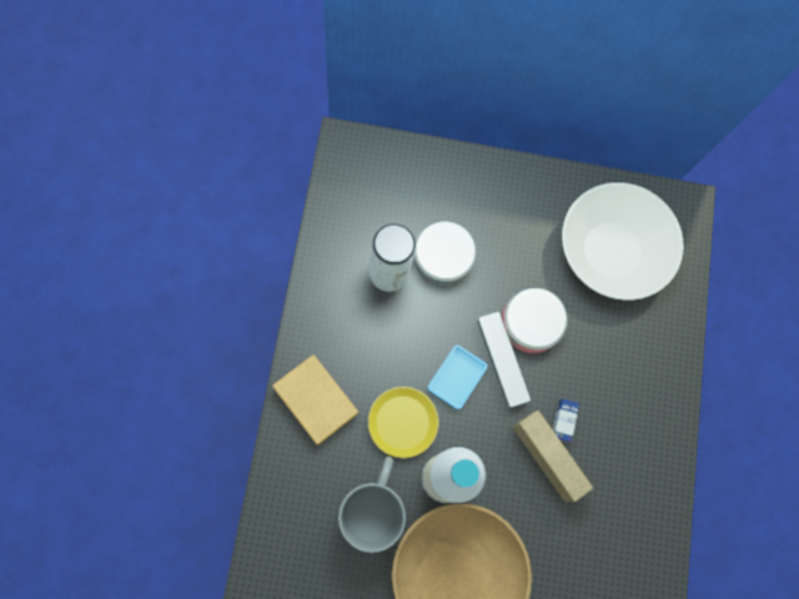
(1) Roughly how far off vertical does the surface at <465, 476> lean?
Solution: 90 degrees
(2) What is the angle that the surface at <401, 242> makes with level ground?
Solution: 0 degrees
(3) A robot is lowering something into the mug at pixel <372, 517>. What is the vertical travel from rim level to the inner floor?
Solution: 8.0 cm
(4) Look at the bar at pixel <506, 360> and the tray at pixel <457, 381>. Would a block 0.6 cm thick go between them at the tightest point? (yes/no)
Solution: Yes
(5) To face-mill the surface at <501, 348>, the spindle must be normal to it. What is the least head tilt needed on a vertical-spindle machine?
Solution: 0 degrees
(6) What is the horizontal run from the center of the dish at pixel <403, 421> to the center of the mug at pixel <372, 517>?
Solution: 12.6 cm
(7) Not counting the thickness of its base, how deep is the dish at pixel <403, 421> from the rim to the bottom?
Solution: 1.1 cm
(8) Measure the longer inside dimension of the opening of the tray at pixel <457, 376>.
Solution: 6.7 cm
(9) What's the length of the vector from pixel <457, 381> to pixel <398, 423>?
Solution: 9.7 cm
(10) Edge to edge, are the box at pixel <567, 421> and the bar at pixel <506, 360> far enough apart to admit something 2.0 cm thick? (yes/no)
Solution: Yes
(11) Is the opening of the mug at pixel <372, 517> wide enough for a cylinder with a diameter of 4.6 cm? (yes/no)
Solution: Yes
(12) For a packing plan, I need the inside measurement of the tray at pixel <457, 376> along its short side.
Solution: 4.6 cm
